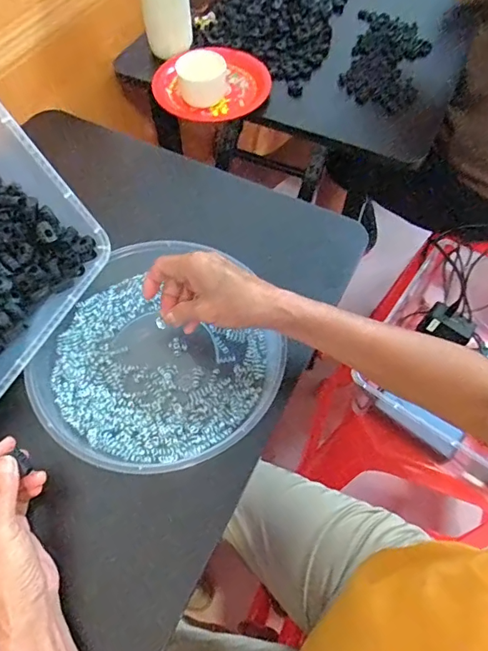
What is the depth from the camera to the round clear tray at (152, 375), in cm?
43.5
